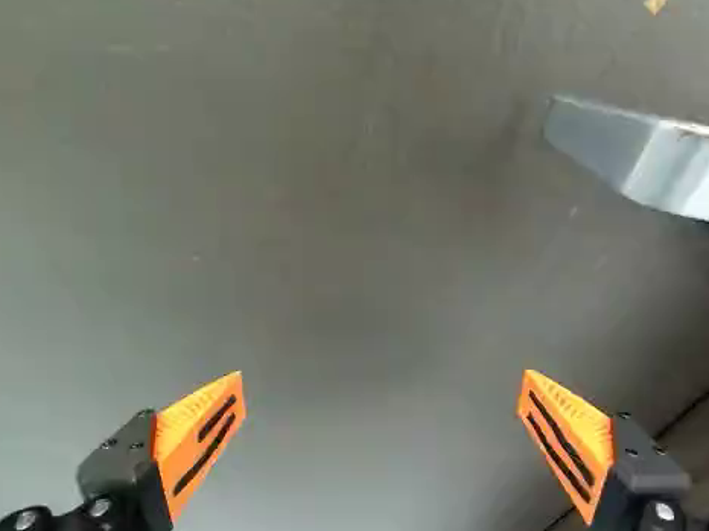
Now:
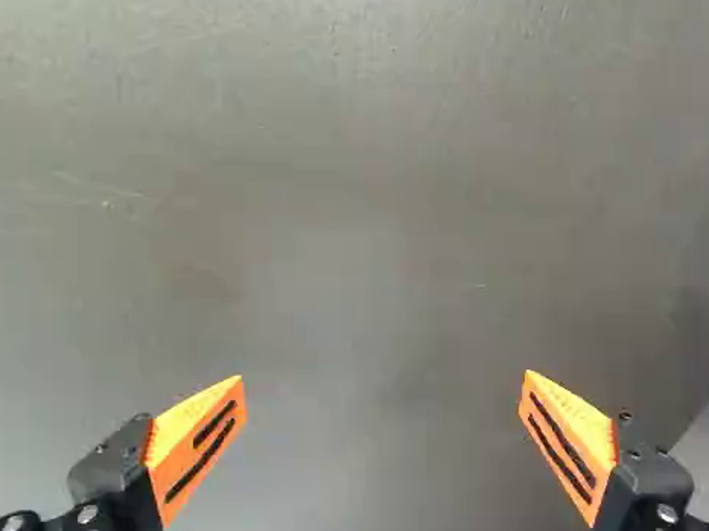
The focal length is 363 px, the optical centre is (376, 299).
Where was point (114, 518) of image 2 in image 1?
on the gripper
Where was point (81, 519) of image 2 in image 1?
on the gripper
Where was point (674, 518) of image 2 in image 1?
on the gripper
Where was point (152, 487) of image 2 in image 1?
on the gripper
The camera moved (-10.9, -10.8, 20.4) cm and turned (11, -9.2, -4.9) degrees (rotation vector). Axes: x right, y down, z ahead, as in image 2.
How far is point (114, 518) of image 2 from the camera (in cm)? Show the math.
In image 1: it moves with the camera, so can't triangulate
Estimated depth ~ 10.4 cm
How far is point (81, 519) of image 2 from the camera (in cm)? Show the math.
In image 1: it moves with the camera, so can't triangulate
Estimated depth ~ 9.9 cm
